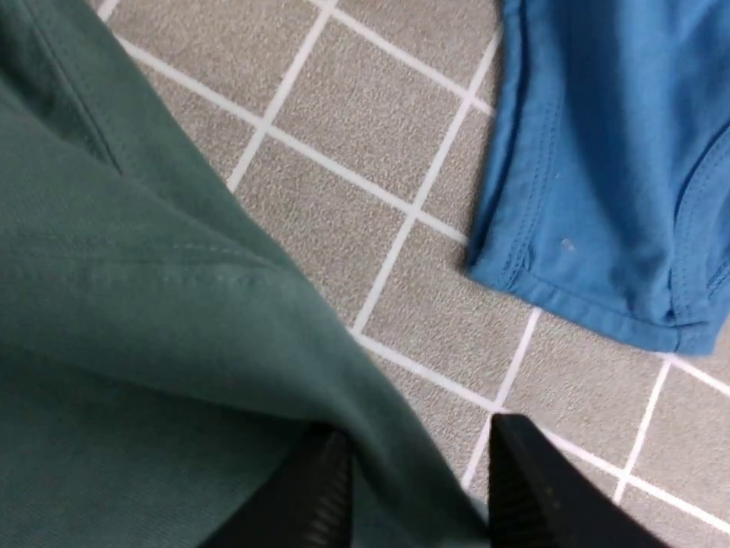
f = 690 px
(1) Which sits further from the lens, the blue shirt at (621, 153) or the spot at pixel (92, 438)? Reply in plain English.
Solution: the blue shirt at (621, 153)
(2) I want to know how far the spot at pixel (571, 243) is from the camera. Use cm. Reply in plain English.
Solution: 21.6 cm.
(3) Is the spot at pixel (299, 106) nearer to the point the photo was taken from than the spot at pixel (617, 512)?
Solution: No
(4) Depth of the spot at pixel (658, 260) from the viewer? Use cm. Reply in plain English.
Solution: I'd say 21.2 cm.
